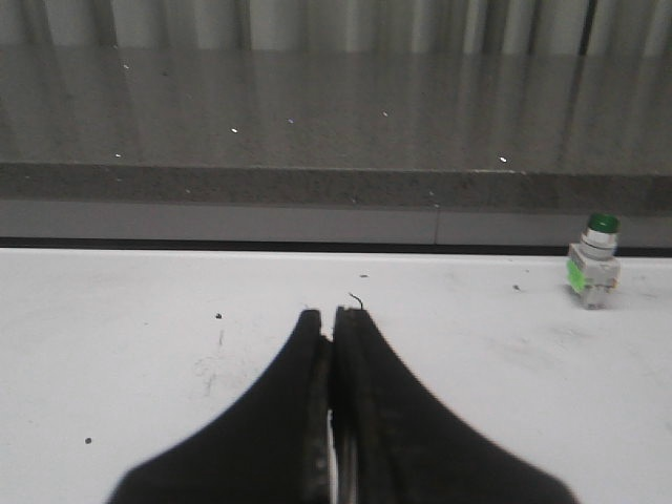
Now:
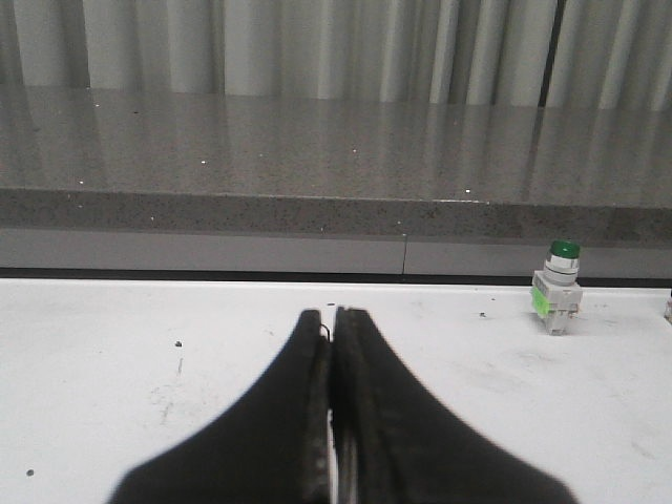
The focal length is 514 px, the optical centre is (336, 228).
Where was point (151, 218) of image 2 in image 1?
[187, 191]
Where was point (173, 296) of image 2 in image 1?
[211, 267]
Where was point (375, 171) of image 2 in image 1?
[407, 138]
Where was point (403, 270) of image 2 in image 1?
[436, 240]
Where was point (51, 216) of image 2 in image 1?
[91, 190]
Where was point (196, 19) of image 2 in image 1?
out of view
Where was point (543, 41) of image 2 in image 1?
out of view
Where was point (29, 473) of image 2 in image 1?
[88, 441]
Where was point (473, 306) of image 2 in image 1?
[506, 278]
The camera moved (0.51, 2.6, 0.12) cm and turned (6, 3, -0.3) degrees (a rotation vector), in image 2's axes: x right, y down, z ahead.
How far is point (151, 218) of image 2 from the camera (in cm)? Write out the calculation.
In image 1: (187, 191)
Lens distortion: small
Corrected for the turn = (187, 191) rotated by (-6, -3, 0.3) degrees = (158, 244)
Parallax in y = 244 - 218 = 26 px
Pixels from centre = 244 - 228 = 16 px
Depth = (focal length * move down - pixels from centre * move ahead) / parallax = (514 * 2.6 - 16 * 0.12) / 26 = (1336.4 - 1.92) / 26 = 1334.48 / 26 = 51.3 cm
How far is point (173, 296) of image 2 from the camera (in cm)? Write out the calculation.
In image 1: (211, 267)
Lens distortion: small
Corrected for the turn = (211, 267) rotated by (-6, -3, 0.3) degrees = (180, 322)
Parallax in y = 322 - 296 = 26 px
Pixels from centre = 322 - 228 = 94 px
Depth = (focal length * move down - pixels from centre * move ahead) / parallax = (514 * 2.6 - 94 * 0.12) / 26 = (1336.4 - 11.28) / 26 = 1325.12 / 26 = 51.0 cm
